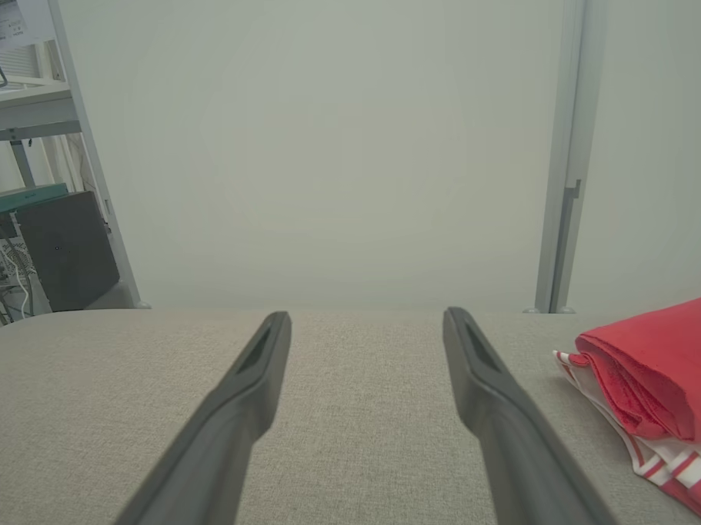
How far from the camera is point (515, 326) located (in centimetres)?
45.9

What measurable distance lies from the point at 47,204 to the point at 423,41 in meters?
1.57

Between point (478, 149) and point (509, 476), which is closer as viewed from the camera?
point (509, 476)

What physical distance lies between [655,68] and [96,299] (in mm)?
2117

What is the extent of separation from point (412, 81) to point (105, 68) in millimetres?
634

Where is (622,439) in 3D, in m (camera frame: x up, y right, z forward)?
(-0.135, 0.208, 0.270)

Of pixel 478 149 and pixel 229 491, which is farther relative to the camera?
pixel 478 149

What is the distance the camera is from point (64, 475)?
0.919 ft

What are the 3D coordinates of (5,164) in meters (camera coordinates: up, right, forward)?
(0.638, -2.229, 2.490)

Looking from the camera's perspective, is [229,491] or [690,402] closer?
[229,491]

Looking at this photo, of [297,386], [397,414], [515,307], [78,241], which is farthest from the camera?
[78,241]

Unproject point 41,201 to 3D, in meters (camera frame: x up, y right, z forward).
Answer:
(0.237, -1.207, 1.509)

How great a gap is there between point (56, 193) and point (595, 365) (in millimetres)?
1987

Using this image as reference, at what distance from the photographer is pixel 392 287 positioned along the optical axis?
0.84 m

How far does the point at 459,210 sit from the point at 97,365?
0.65m

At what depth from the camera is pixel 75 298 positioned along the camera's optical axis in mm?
1626

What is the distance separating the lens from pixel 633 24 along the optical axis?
0.61 m

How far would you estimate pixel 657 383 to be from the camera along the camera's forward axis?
24.5cm

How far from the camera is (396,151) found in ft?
2.46

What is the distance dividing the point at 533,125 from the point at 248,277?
677 millimetres

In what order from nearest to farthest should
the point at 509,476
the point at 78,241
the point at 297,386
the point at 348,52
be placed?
1. the point at 509,476
2. the point at 297,386
3. the point at 348,52
4. the point at 78,241

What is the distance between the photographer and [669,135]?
25.47 inches

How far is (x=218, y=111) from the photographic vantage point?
794 mm
